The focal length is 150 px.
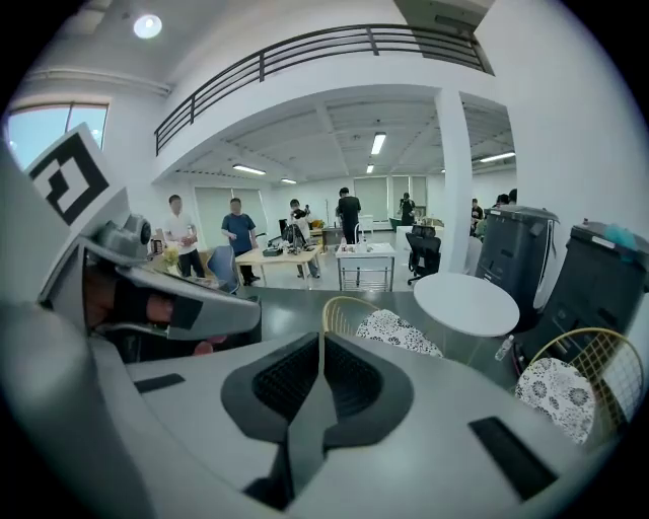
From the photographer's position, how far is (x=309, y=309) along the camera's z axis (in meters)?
1.674

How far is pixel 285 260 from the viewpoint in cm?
205.4

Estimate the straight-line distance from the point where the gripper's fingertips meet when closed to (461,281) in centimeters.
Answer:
92.7

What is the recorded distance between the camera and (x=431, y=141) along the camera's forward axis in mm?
2757

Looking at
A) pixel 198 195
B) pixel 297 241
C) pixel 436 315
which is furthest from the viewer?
pixel 198 195

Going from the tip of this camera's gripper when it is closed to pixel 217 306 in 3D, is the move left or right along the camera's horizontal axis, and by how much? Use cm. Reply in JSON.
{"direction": "left", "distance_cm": 5.8}

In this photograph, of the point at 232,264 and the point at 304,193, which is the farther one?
the point at 304,193

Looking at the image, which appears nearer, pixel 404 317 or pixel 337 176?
pixel 404 317

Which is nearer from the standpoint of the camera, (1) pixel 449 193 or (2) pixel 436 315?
(2) pixel 436 315

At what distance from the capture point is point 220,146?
2235 millimetres

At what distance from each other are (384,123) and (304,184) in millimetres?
4312

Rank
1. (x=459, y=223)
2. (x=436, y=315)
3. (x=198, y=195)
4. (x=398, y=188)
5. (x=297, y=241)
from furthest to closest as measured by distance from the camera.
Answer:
(x=398, y=188)
(x=198, y=195)
(x=297, y=241)
(x=459, y=223)
(x=436, y=315)

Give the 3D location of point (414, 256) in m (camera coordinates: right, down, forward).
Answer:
(1.419, -0.004, 2.166)

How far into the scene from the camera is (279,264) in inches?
81.86

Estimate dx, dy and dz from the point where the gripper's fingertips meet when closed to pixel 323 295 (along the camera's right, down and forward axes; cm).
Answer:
(2.6, 43.9, 182.7)

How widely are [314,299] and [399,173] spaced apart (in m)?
6.226

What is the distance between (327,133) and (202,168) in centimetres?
350.2

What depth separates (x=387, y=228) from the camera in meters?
6.296

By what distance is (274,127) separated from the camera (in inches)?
83.97

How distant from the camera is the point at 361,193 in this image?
605.4cm

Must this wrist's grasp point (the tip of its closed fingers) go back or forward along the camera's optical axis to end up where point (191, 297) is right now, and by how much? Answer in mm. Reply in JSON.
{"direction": "back", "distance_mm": 38}

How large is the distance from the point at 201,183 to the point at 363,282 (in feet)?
16.870

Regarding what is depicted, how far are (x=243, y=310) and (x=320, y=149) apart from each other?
4408mm

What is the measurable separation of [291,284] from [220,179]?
4421 millimetres

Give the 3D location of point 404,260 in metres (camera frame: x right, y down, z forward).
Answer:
(1.958, 0.066, 3.423)

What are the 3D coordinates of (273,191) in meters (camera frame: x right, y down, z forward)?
(-2.114, -2.850, 6.128)

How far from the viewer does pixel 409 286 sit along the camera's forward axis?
233.2 centimetres
